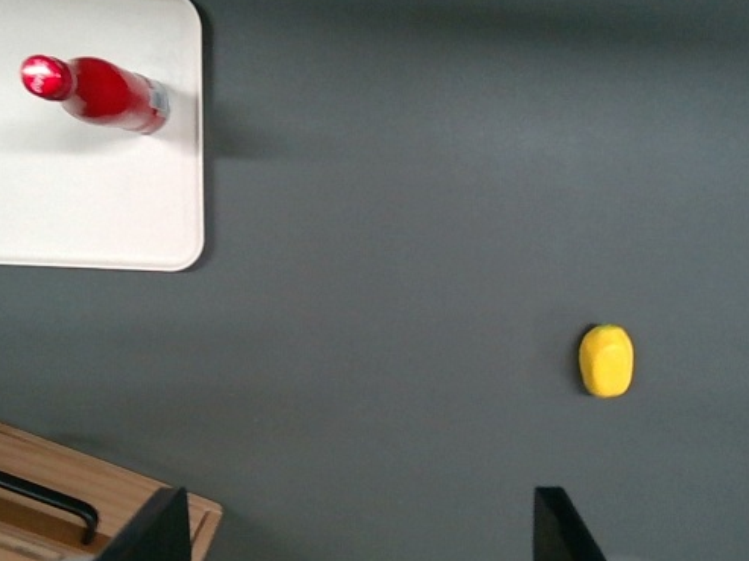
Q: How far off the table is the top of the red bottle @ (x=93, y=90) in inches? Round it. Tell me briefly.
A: It reaches 7 inches.
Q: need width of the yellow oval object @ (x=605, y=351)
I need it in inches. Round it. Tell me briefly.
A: Maybe 2 inches.
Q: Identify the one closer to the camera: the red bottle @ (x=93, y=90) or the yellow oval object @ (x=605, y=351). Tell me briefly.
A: Should be the red bottle.
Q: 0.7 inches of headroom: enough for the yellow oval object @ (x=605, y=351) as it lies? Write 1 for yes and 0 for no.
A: 0
